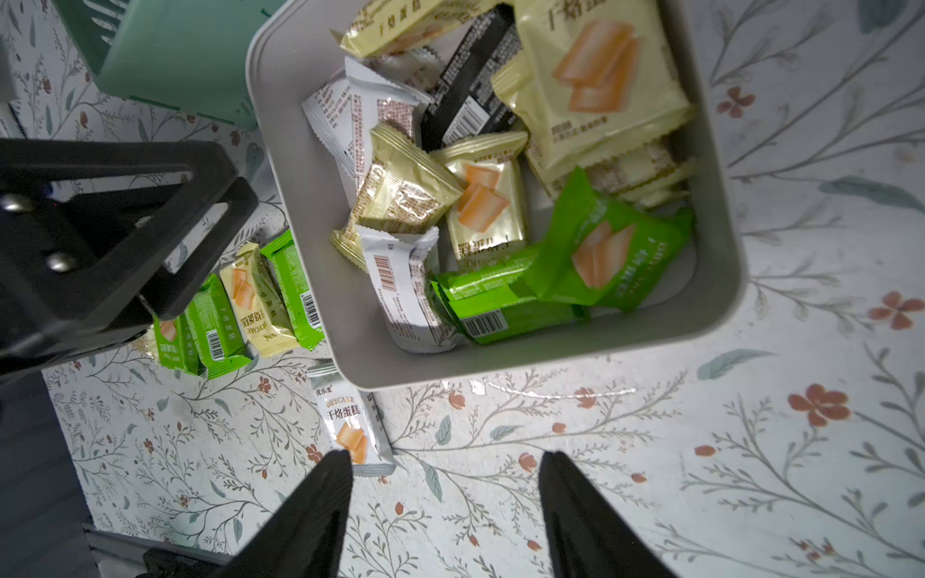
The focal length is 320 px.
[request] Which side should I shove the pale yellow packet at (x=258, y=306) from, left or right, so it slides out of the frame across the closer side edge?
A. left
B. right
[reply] B
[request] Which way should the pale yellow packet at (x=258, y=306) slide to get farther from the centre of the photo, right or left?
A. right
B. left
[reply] B
